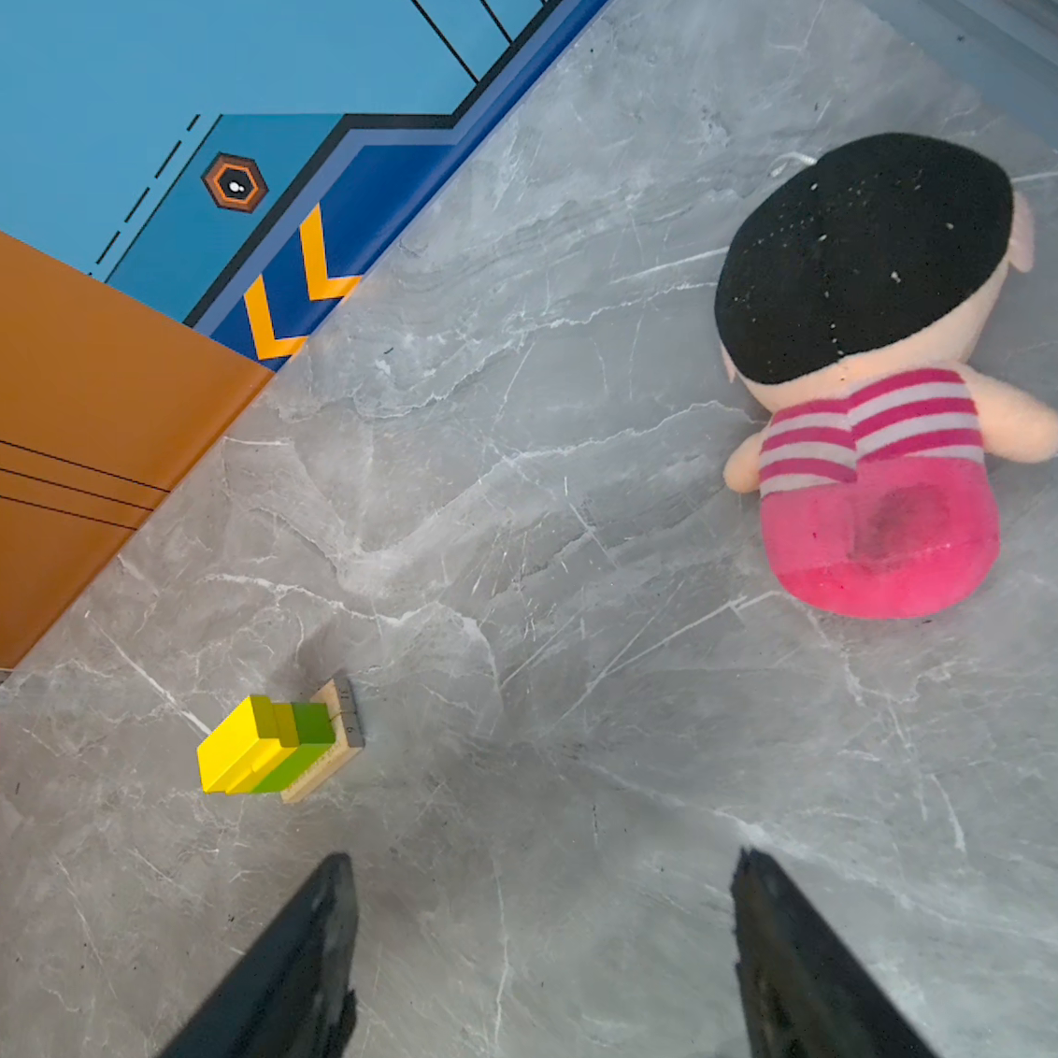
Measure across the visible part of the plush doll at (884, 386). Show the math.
Real size ≈ 16.8 cm
Edges: (847, 144), (919, 615)
Apparent size = sqrt((919 - 847)^2 + (615 - 144)^2) = 476 px
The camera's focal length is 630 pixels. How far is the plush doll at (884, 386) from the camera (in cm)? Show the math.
Depth = focal length * real size / apparent size = 630 * 16.8 / 476 = 22.2 cm
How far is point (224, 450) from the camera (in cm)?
63.2
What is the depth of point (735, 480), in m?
0.300
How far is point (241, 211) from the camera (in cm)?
52.1
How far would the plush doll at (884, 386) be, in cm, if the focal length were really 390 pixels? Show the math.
Depth = focal length * real size / apparent size = 390 * 16.8 / 476 = 13.8 cm
